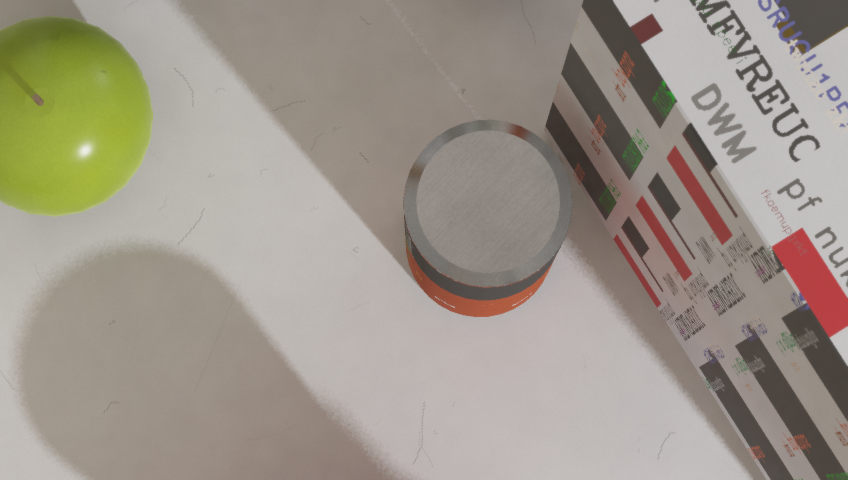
### depth from camera for point (735, 254)
(Unit: mm) Just the number.
786

### quick check: point (439, 440) or point (570, 48) closer to cam?
point (570, 48)

### Please report the distance between the lens and the can at (485, 216). (Unit: mm) Just the number.
890

### Let me know the depth of point (68, 125). (Unit: mm) Just the number.
965

### Camera-to-point (586, 87) range? (Unit: mm) Just the number.
866

### distance camera point (428, 270)
(Unit: mm) Just the number.
918

### Estimate the true distance between point (439, 440) and the can at (485, 216). (Unit: mm) Just the number.
150

### How far into the scene is point (584, 106), counting from the camera? (Unit: mm) Just the number.
894

